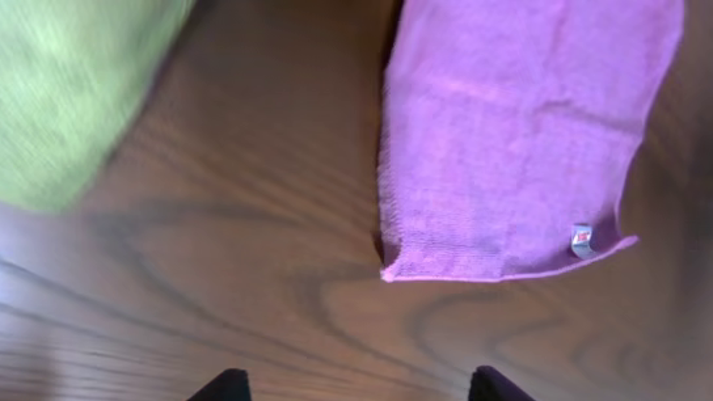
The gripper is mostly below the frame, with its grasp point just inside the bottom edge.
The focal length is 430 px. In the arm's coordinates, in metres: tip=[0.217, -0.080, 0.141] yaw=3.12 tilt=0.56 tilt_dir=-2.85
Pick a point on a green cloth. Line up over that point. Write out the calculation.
Green cloth: at (43, 64)
Going straight down, the gripper lands at: (199, 226)
Error right in the picture ≈ -0.053 m
Error up in the picture ≈ 0.074 m
Picture right, in the arm's axes = (cos(yaw), sin(yaw)) = (cos(3.12), sin(3.12)) = (-1.000, 0.022)
Picture up, in the arm's axes = (-sin(yaw), cos(yaw)) = (-0.022, -1.000)
Move = error right × picture right + error up × picture up = -0.053 × (-1.000, 0.022) + 0.074 × (-0.022, -1.000) = (0.051, -0.075) m
Goal = tip + move = (0.217, -0.080) + (0.051, -0.075) = (0.268, -0.155) m
Length of the move = √(0.051² + (-0.075)²) = 0.091 m
Lined up to begin with (within 0.02 m)? 0.091 ≥ 0.02, so no
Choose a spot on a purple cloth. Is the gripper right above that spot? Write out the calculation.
Purple cloth: at (524, 77)
Going straight down, the gripper lands at: (199, 226)
Error right in the picture ≈ 0.229 m
Error up in the picture ≈ 0.083 m
Picture right, in the arm's axes = (cos(yaw), sin(yaw)) = (cos(3.12), sin(3.12)) = (-1.000, 0.022)
Picture up, in the arm's axes = (-sin(yaw), cos(yaw)) = (-0.022, -1.000)
Move = error right × picture right + error up × picture up = 0.229 × (-1.000, 0.022) + 0.083 × (-0.022, -1.000) = (-0.231, -0.078) m
Goal = tip + move = (0.217, -0.080) + (-0.231, -0.078) = (-0.014, -0.158) m
Length of the move = √((-0.231)² + (-0.078)²) = 0.244 m
Lined up (within 0.02 m)? 0.244 ≥ 0.02, so no
